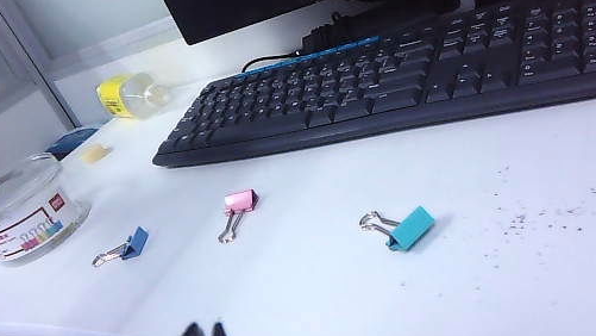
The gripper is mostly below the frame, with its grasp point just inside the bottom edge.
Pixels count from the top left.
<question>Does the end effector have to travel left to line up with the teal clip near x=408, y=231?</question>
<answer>no</answer>
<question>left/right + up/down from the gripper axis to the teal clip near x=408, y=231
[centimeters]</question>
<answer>right: 8.7, then down: 12.6</answer>
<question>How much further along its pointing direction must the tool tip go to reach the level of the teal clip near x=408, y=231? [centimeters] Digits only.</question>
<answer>16.1</answer>
